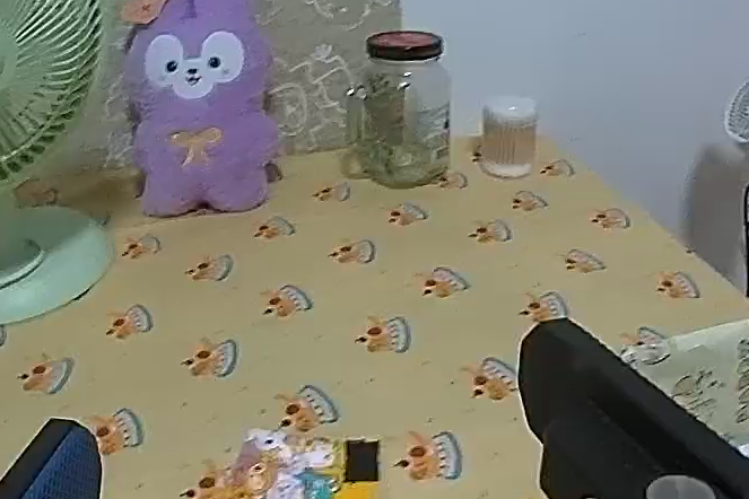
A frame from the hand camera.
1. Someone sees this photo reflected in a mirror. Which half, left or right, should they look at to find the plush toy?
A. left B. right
B. right
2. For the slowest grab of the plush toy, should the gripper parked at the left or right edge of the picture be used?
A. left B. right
B. right
